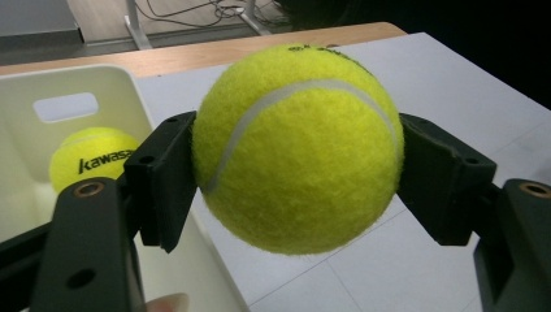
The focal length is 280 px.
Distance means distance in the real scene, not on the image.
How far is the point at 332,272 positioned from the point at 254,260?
0.217 ft

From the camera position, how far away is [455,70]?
1.818ft

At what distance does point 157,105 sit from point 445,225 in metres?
0.324

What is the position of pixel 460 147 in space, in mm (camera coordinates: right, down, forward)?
(53, -2, 80)

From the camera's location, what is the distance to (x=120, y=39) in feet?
5.439

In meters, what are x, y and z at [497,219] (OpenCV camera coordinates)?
(0.057, 0.016, 0.072)

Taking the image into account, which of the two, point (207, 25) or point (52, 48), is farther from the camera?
point (207, 25)

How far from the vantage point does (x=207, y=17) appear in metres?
2.063

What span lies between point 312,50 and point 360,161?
0.100 ft

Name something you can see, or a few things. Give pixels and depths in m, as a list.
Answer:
- yellow tennis ball (299, 147): 0.060 m
- white bin (39, 186): 0.239 m

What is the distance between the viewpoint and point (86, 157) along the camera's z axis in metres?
0.194

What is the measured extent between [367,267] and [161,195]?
0.723 ft

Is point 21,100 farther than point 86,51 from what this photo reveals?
No

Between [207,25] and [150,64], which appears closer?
[150,64]

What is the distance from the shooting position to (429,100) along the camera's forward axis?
0.453m

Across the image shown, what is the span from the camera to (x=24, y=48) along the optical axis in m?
1.449

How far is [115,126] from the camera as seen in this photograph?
0.246 m

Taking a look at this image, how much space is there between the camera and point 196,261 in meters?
0.164
